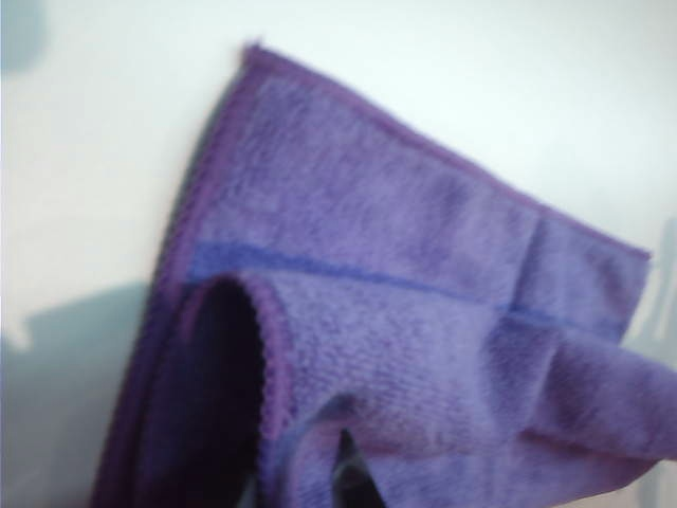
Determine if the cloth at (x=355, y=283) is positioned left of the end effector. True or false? false
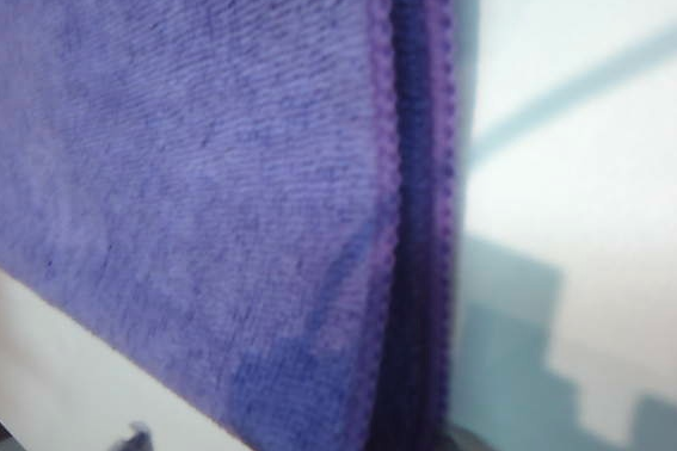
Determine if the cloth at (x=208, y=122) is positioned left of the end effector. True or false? true
